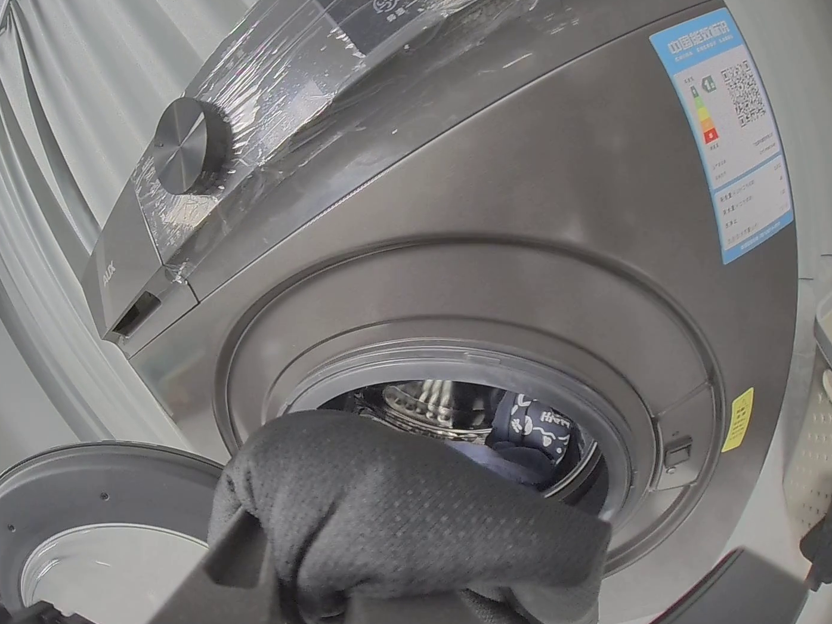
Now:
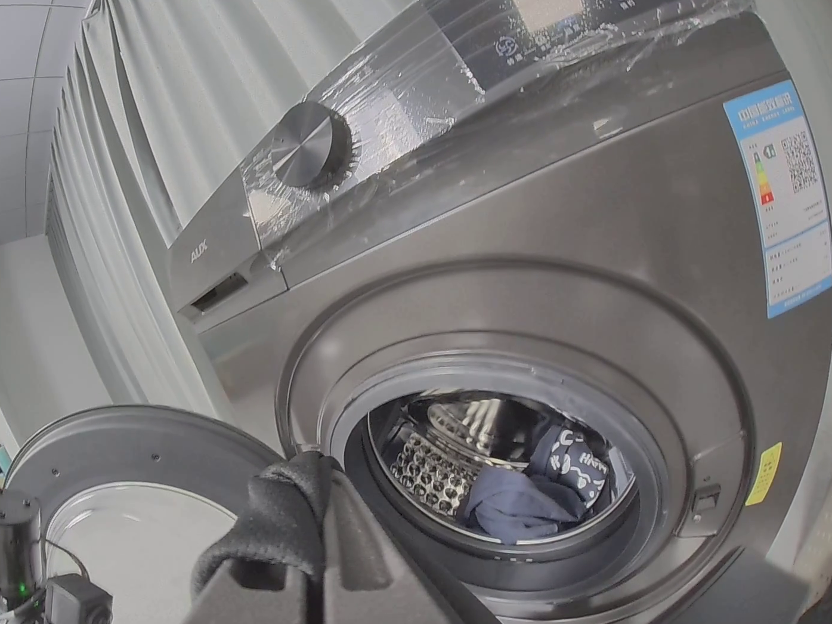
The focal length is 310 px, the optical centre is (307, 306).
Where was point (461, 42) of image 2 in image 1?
[335, 6]
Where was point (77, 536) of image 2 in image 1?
[52, 589]
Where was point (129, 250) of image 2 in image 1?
[61, 277]
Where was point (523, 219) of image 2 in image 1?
[429, 192]
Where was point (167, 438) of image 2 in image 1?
[113, 476]
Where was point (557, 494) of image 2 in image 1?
[523, 458]
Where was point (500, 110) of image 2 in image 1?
[385, 73]
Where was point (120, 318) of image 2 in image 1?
[65, 348]
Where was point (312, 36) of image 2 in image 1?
[218, 29]
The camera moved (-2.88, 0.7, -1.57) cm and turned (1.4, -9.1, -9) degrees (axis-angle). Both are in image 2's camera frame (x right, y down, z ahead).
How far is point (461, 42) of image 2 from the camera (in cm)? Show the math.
In image 1: (335, 6)
Lens distortion: too large to triangulate
Depth by eye ≈ 12.1 cm
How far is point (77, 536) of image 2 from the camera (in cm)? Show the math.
In image 1: (52, 589)
Lens distortion: too large to triangulate
Depth by eye ≈ 25.1 cm
